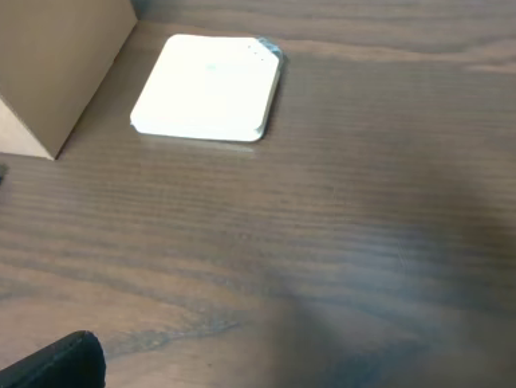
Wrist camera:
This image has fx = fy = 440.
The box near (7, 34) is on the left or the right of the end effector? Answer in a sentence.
Pretty sure it's left.
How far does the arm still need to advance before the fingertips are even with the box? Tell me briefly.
Estimated 15.2 cm.
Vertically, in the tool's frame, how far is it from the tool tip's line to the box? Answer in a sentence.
Go 6.0 cm up.
